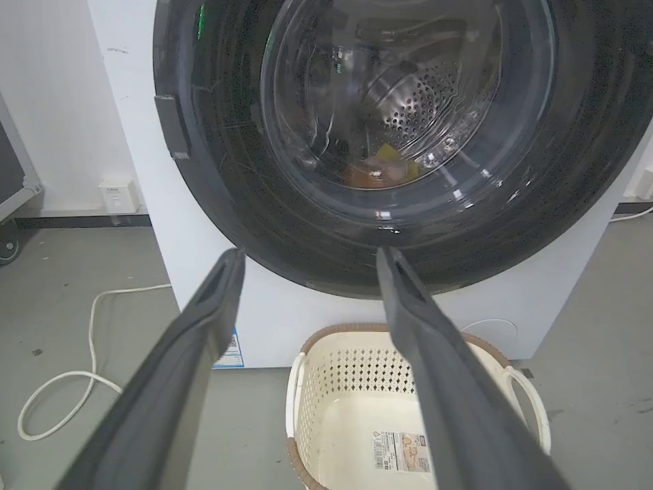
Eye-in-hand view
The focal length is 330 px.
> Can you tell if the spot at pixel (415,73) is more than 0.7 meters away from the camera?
nope
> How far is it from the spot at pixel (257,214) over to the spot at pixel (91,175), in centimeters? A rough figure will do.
86 centimeters or so.
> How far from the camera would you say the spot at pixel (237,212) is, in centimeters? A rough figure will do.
The camera is 37 centimeters from the spot at pixel (237,212).
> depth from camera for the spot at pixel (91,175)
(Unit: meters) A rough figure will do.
It's 0.95 meters away.
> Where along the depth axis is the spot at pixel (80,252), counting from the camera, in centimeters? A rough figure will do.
About 94 centimeters.
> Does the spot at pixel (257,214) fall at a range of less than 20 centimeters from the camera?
nope
